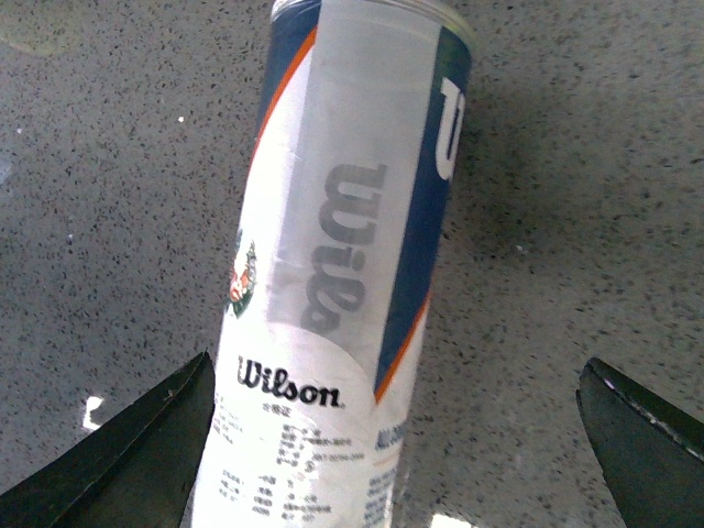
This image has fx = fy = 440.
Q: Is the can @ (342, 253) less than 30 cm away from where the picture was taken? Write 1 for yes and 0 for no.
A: 1
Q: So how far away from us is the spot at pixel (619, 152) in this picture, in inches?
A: Estimated at 6.7 in.
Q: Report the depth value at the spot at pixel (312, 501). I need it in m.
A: The camera is 0.130 m from the spot at pixel (312, 501).
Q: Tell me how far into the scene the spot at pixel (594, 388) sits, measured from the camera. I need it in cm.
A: The spot at pixel (594, 388) sits about 9.2 cm away.
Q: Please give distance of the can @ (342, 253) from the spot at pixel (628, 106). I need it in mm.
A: Roughly 133 mm.
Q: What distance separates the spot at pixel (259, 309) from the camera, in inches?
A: Somewhere near 5.1 in.
